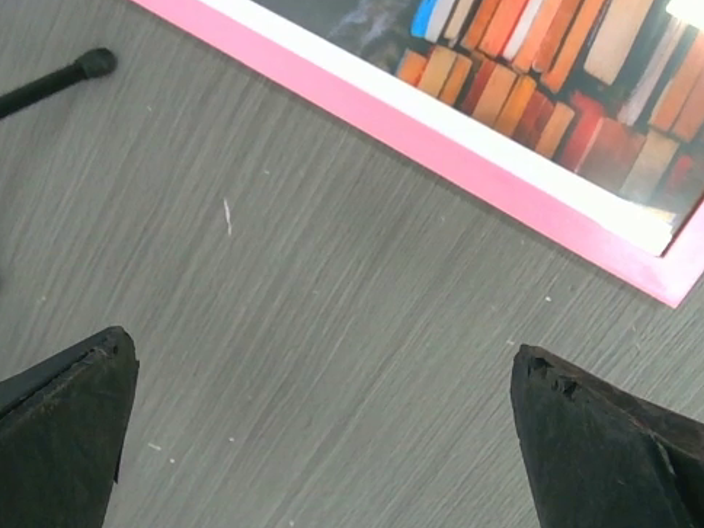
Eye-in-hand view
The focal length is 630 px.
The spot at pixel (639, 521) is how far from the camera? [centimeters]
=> 8.8 cm
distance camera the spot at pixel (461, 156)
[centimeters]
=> 37.6 cm
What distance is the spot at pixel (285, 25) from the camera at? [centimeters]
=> 39.9 cm
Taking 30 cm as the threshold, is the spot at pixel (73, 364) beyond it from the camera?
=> No
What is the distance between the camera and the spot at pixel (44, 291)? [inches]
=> 19.1 in
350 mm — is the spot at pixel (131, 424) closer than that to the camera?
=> No
